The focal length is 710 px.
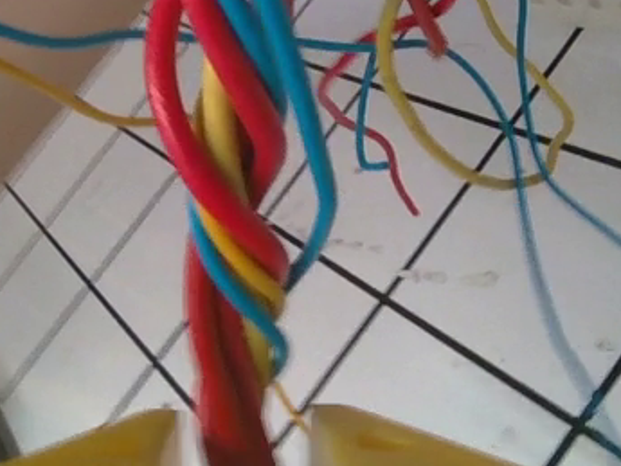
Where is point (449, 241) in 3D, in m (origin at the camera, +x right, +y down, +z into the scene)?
(0.062, 0.004, 0.333)

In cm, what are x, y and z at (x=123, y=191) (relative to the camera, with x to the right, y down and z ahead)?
(-13.5, -3.0, 50.2)

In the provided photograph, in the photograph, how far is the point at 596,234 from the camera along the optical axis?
0.974 feet

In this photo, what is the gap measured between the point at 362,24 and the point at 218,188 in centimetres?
38.9

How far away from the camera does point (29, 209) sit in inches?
22.30

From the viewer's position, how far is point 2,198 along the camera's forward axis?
0.601 meters

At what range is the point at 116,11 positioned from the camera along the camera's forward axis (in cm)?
68.2

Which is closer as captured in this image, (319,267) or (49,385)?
(319,267)

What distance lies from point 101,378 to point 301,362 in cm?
14.1

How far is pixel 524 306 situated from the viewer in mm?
299

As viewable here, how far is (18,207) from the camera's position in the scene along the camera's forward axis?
57.6 centimetres

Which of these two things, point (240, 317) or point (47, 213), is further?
point (47, 213)

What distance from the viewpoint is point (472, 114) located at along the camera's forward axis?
1.183 ft

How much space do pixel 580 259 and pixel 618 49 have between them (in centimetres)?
10.6

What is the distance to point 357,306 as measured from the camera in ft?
1.125

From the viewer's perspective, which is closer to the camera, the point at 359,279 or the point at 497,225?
the point at 497,225

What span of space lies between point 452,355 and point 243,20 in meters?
0.256
